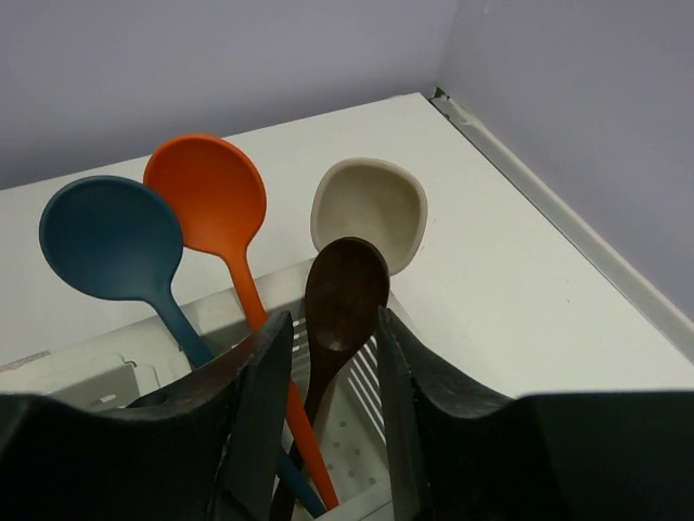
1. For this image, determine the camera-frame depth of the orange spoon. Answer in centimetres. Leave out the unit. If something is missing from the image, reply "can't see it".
15.7
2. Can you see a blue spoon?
yes
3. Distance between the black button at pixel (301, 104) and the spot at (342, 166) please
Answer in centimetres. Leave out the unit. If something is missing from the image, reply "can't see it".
can't see it
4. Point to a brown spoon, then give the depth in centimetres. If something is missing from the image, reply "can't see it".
(345, 292), 17.2 cm
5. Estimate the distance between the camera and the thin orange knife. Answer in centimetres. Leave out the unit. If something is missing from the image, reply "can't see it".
can't see it
